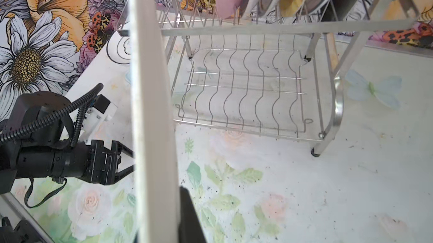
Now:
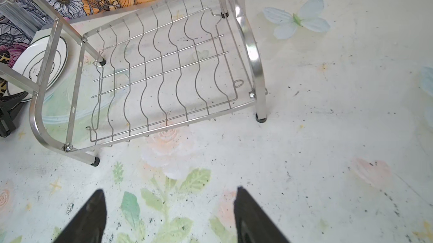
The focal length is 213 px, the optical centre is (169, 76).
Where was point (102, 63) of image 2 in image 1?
[190, 58]
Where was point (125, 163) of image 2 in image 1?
[196, 141]
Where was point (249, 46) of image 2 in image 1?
[337, 103]
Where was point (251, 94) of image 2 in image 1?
[321, 134]
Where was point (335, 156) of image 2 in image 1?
[367, 204]
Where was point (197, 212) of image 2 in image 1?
[246, 197]
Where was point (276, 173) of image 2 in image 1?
[316, 196]
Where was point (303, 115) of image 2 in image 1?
[351, 165]
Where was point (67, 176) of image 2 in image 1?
hidden
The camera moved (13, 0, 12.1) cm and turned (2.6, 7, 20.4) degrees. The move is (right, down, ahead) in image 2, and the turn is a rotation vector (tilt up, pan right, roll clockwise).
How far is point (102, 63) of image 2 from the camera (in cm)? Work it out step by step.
In image 1: (190, 58)
Lens distortion: small
Without the rotation = (190, 58) rotated by (-2.6, -7, -20.4) degrees = (159, 66)
Parallax in x = 159 - 102 = 57 px
Pixels from centre = 159 - 169 = -10 px
Depth = (focal length * move right - pixels from centre * move ahead) / parallax = (213 * 13 - (-10) * 12.1) / 57 = (2769 - (-121)) / 57 = 2890 / 57 = 50.7 cm
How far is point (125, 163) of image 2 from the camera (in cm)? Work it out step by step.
In image 1: (196, 141)
Lens distortion: small, but non-square pixels can throw off triangulation
Depth by eye ≈ 37.7 cm
